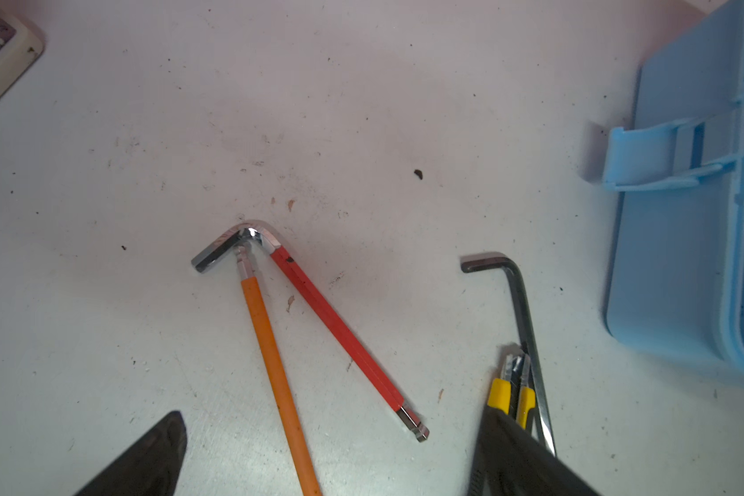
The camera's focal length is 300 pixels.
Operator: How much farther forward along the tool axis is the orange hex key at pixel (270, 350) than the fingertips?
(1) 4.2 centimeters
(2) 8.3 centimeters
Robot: (2)
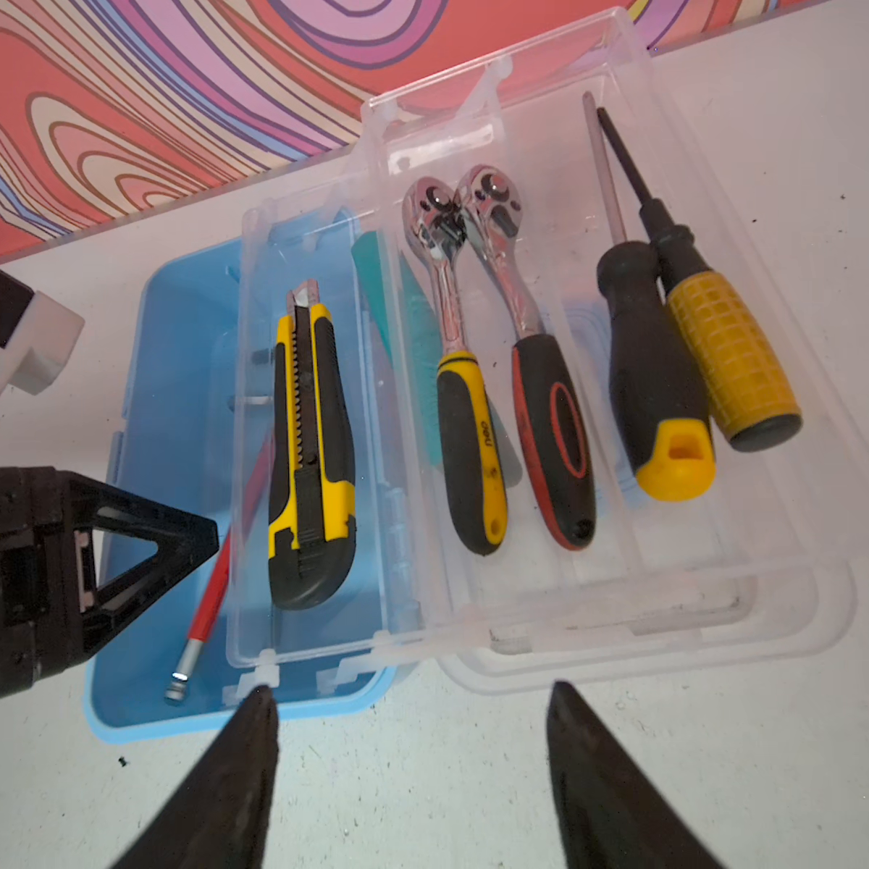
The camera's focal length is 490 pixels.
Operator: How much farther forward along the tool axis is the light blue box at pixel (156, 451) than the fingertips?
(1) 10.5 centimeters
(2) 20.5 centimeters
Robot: (2)
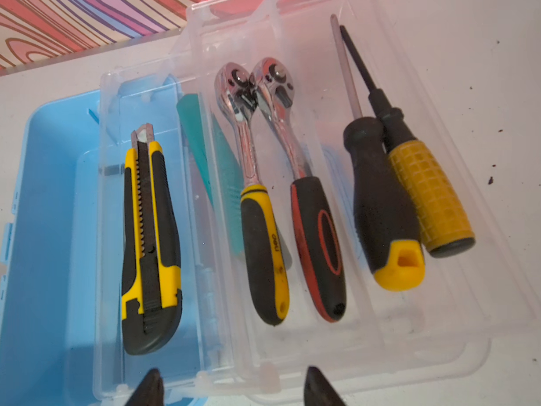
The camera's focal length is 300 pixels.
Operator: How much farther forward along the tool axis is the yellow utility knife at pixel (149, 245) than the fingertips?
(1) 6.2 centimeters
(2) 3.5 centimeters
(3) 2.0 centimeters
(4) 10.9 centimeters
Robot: (4)
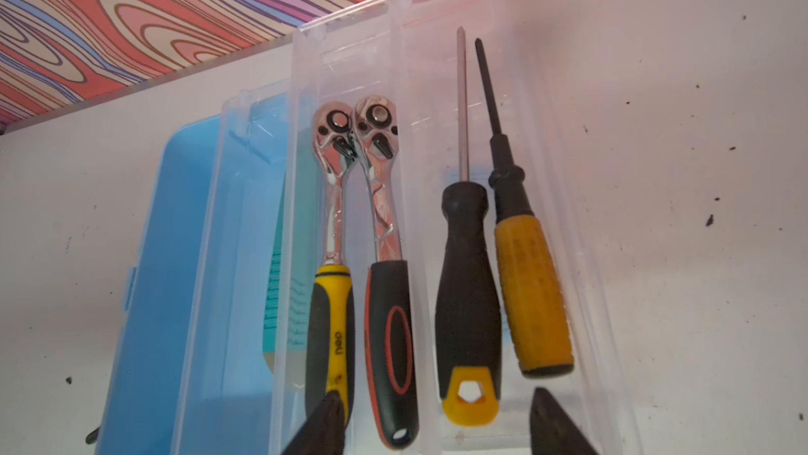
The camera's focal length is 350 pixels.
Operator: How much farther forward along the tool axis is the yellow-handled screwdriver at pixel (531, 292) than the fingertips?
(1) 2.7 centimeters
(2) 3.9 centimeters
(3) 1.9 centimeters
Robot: (2)
